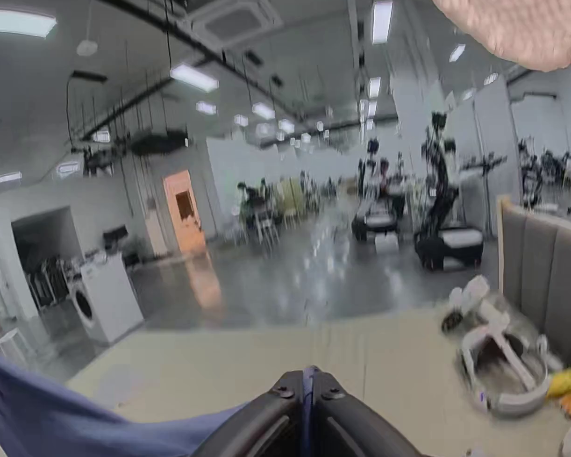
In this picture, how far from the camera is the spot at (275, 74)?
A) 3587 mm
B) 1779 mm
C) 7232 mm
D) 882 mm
C)
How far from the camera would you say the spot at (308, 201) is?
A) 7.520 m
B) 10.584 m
A)
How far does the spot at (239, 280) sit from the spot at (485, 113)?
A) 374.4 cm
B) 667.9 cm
A)
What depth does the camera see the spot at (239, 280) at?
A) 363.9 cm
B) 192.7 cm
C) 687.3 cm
A)
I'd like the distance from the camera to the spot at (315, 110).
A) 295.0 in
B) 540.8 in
A)
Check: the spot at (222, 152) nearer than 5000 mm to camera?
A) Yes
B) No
B)
